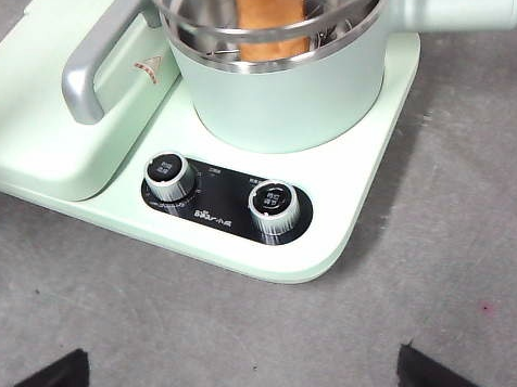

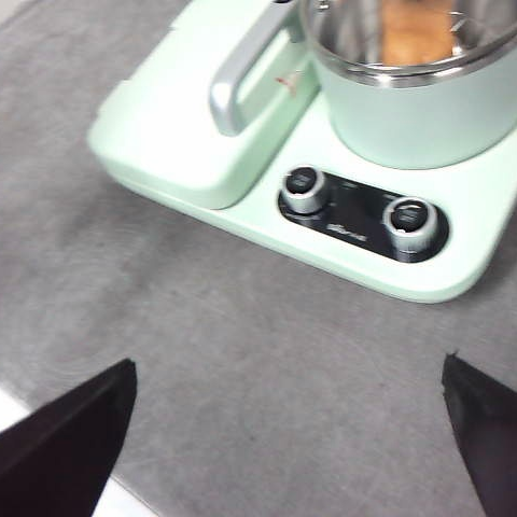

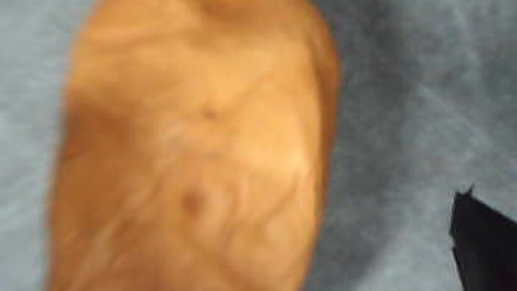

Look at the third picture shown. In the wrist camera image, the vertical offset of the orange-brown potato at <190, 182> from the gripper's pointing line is 0.7 cm up.
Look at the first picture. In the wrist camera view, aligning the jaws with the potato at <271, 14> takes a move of 1.9 cm to the right and 9.8 cm up.
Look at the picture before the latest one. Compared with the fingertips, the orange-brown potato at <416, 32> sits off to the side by 8.4 cm to the right.
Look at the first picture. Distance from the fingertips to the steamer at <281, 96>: 23.8 cm.
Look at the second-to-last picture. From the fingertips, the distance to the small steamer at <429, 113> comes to 24.7 cm.
